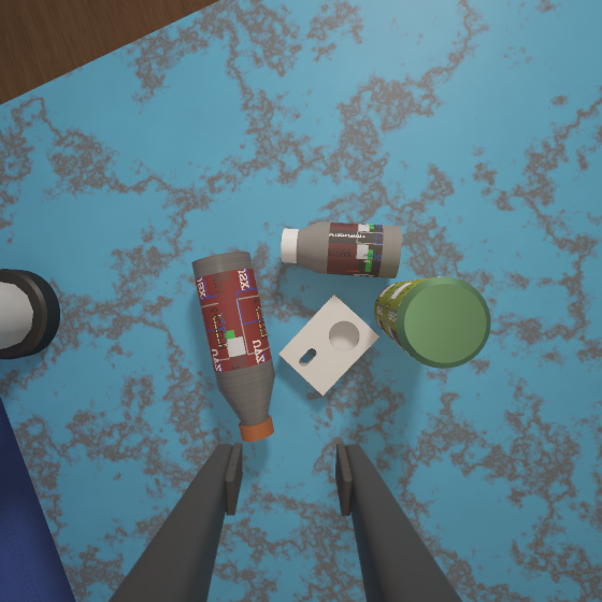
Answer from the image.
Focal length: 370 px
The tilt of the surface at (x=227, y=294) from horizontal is 14°.
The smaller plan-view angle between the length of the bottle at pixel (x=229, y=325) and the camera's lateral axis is 78°.
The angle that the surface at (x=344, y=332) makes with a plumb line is 90°.
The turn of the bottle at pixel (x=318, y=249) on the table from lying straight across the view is 4°.
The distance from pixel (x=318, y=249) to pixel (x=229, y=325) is 96 mm.
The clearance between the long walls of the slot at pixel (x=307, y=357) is 9 mm.
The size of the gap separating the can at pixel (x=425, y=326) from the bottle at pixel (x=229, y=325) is 98 mm.
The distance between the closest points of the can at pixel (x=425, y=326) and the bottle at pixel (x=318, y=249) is 4 mm.
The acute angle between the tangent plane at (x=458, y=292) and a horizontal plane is 1°.
